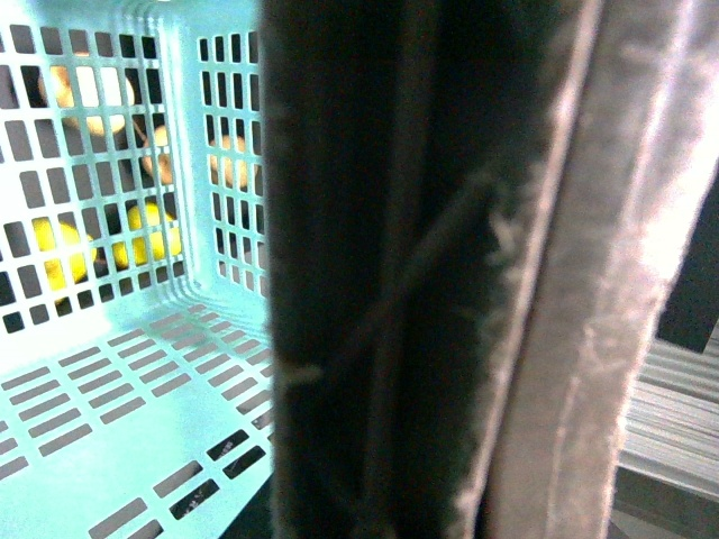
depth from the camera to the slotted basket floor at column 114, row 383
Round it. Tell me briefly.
About 11 inches.

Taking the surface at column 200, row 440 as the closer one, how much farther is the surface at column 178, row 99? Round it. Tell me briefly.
2 inches more distance.

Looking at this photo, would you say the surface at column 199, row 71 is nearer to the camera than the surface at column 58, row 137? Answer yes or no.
No.

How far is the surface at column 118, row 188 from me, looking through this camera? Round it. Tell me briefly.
Roughly 10 inches from the viewpoint.

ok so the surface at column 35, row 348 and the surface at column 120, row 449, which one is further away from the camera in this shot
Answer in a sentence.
The surface at column 35, row 348 is more distant.

